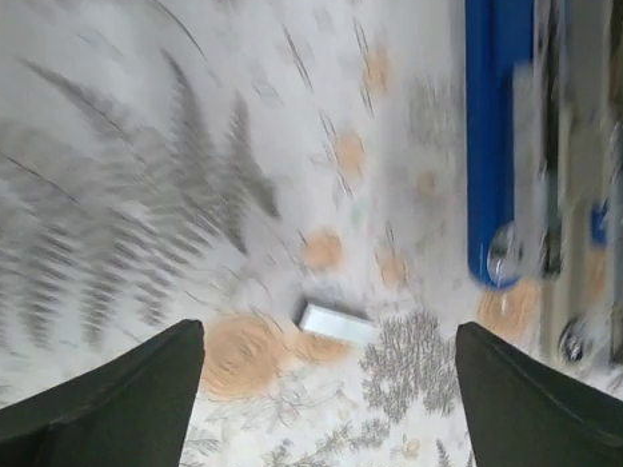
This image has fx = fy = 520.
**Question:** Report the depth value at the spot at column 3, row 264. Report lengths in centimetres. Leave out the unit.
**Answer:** 18.0

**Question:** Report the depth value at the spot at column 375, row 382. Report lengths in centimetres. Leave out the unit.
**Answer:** 24.9

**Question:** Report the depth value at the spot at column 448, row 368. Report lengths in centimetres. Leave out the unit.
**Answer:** 26.5

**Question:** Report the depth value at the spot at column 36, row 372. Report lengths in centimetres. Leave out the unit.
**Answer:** 19.1

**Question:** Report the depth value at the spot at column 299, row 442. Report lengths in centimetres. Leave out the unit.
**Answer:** 24.0

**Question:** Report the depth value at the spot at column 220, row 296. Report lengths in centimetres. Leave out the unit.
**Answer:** 21.1

